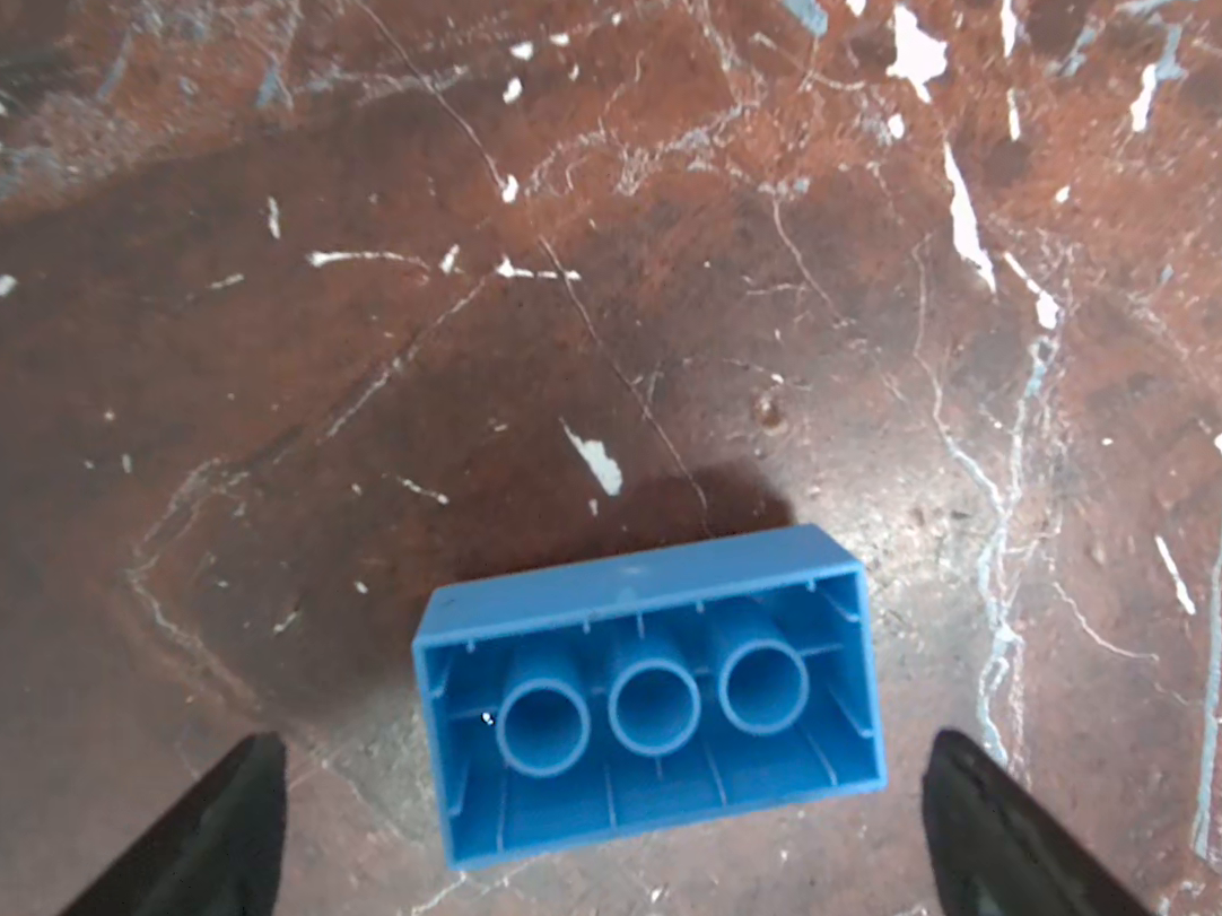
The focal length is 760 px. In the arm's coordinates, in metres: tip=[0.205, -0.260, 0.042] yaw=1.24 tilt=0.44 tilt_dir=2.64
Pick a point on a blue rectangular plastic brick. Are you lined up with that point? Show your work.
Blue rectangular plastic brick: pixel (640, 692)
Going straight down, the gripper lands at: (588, 730)
Error right in the picture ≈ 0.009 m
Error up in the picture ≈ 0.003 m
Picture right, in the arm's axes = (cos(yaw), sin(yaw)) = (cos(1.24), sin(1.24)) = (0.325, 0.946)
Picture up, in the arm's axes = (-sin(yaw), cos(yaw)) = (-0.946, 0.325)
Move = error right × picture right + error up × picture up = 0.009 × (0.325, 0.946) + 0.003 × (-0.946, 0.325) = (0.000, 0.009) m
Target = tip + move = (0.205, -0.260) + (0.000, 0.009) = (0.205, -0.251) m
Length of the move = √(0.000² + 0.009²) = 0.009 m
Lined up (within 0.02 m)? 0.009 < 0.02, so yes
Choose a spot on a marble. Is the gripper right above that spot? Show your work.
Marble: pixel (234, 118)
Going straight down, the gripper lands at: (588, 730)
Error right in the picture ≈ -0.053 m
Error up in the picture ≈ 0.084 m
Picture right, in the arm's axes = (cos(yaw), sin(yaw)) = (cos(1.24), sin(1.24)) = (0.325, 0.946)
Picture up, in the arm's axes = (-sin(yaw), cos(yaw)) = (-0.946, 0.325)
Move = error right × picture right + error up × picture up = -0.053 × (0.325, 0.946) + 0.084 × (-0.946, 0.325) = (-0.097, -0.023) m
Target = tip + move = (0.205, -0.260) + (-0.097, -0.023) = (0.108, -0.283) m
Length of the move = √((-0.097)² + (-0.023)²) = 0.100 m
Lined up (within 0.02 m)? 0.100 ≥ 0.02, so no
